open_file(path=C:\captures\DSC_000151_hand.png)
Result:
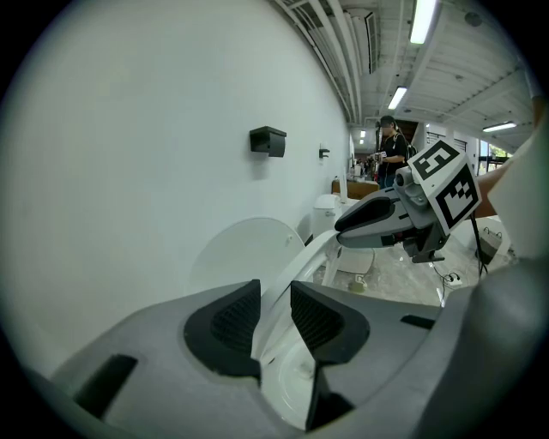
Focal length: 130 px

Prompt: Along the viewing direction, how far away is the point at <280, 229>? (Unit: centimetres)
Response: 31.7 cm

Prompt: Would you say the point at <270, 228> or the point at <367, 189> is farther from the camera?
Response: The point at <367, 189>

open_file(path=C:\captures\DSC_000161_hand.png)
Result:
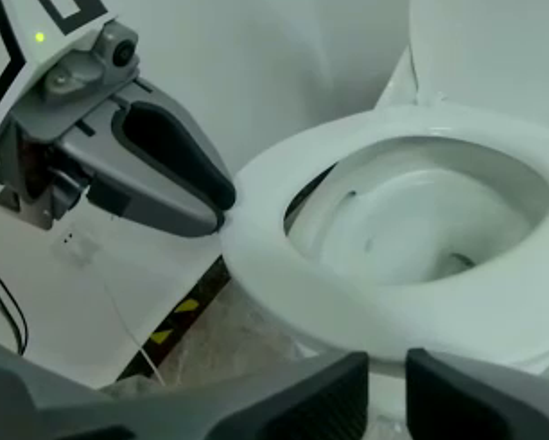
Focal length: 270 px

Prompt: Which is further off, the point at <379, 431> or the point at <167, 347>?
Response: The point at <167, 347>

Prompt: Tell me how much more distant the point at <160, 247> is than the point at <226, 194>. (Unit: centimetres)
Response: 51.2 cm

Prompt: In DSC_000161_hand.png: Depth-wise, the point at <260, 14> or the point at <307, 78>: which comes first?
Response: The point at <260, 14>

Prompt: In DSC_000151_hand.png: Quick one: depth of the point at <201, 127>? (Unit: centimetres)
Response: 37.2 cm

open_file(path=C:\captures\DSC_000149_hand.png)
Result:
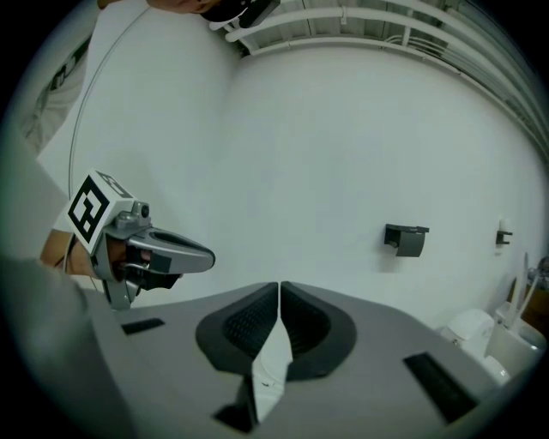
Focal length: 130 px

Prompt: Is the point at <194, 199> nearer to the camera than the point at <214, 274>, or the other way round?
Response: The point at <194, 199>

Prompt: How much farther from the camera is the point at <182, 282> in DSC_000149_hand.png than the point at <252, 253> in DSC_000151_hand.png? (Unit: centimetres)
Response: 35.8 cm

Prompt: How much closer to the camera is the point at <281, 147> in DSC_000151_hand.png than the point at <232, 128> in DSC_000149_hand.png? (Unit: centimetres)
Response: 14.3 cm

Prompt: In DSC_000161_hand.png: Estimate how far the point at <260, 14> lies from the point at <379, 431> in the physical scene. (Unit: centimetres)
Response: 110.7 cm

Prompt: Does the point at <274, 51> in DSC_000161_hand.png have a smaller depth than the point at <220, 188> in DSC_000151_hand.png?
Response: No

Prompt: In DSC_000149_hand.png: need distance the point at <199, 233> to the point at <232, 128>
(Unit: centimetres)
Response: 73.3 cm

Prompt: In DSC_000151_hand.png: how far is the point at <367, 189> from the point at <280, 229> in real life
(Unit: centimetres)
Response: 231.9 cm

